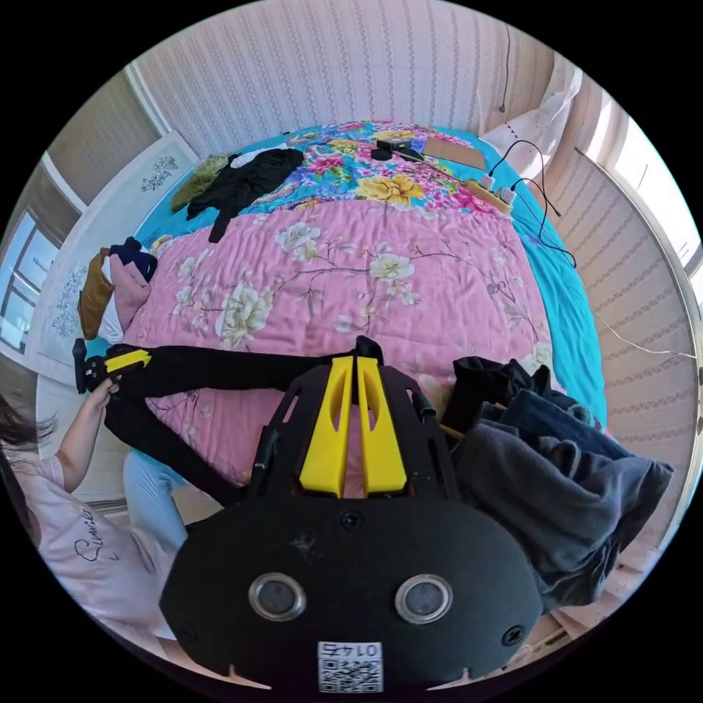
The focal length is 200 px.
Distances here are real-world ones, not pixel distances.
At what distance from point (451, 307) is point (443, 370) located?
5.42 inches

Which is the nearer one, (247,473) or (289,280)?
(247,473)

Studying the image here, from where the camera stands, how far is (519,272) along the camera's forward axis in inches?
15.54

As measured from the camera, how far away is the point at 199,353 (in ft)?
1.380

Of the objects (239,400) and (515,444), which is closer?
(515,444)

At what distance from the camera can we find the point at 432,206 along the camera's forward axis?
49.0cm

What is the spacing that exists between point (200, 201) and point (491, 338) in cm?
125.8

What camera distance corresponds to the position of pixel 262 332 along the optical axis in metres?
0.431

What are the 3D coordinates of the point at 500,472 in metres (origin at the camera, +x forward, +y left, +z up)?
(0.120, -0.117, -0.089)

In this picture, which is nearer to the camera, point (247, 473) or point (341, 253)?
point (247, 473)

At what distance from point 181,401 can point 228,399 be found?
0.174 metres

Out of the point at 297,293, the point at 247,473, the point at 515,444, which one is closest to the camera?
the point at 515,444

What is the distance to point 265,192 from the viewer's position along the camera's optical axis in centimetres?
60.8

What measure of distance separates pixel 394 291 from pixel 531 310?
0.344 meters

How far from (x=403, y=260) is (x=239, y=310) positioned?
41.5 centimetres

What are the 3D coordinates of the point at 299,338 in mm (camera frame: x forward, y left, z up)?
(416, 107, 43)

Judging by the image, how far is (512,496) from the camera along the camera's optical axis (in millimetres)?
106

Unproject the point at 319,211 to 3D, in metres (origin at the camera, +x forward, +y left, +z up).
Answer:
(0.515, 0.094, 0.438)

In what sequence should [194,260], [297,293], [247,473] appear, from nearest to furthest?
[247,473]
[297,293]
[194,260]

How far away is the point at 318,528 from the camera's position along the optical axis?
42 mm

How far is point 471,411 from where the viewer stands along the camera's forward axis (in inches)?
10.13

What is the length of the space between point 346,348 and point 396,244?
290 millimetres

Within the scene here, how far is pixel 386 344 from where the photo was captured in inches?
15.33
